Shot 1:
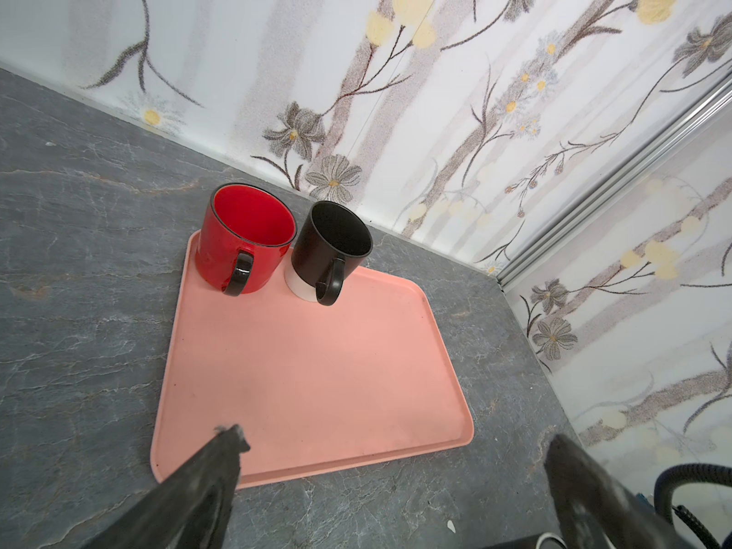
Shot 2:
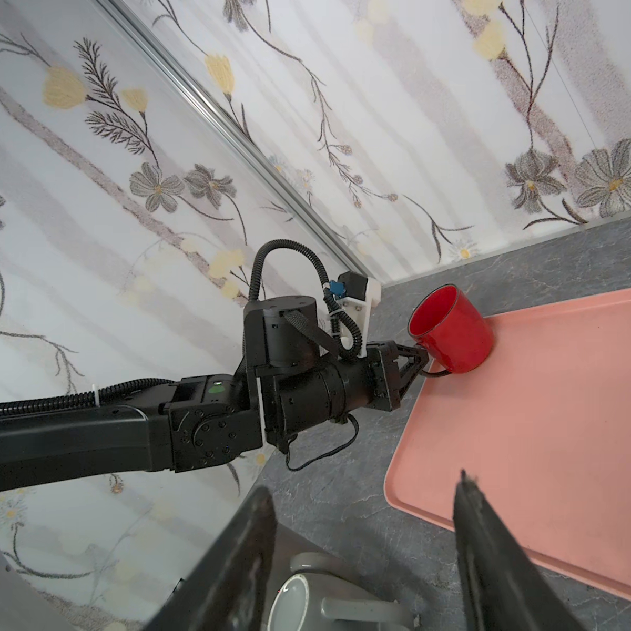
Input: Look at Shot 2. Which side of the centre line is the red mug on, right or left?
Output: right
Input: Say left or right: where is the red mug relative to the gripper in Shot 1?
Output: left
